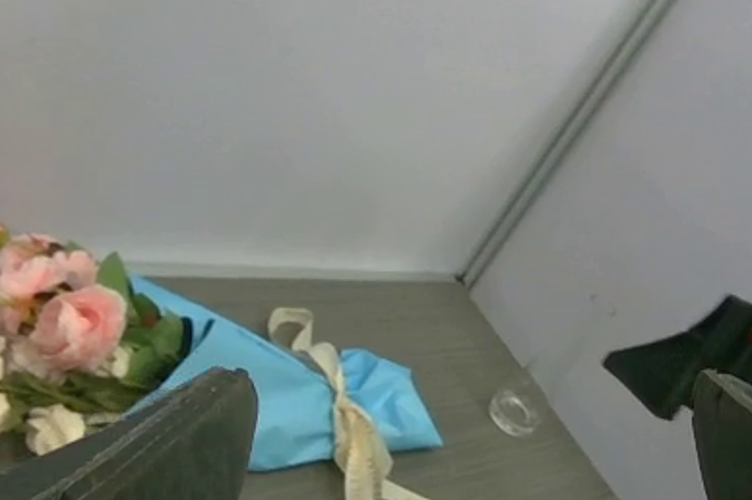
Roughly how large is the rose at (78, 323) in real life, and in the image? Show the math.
True span ≈ 6.5 cm
Endpoints: (76, 368), (81, 289)
Span in pixels = √((81 − 76)² + (368 − 289)²) = 79 px
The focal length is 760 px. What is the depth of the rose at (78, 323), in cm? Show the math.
Depth = focal length × true span / span in pixels = 760 × 6.5 / 79 = 62.5 cm
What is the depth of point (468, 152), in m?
1.047
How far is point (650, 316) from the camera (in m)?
1.035
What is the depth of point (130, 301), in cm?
66.2
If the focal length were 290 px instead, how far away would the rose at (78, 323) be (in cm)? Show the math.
Depth = focal length × true span / span in pixels = 290 × 6.5 / 79 = 23.9 cm
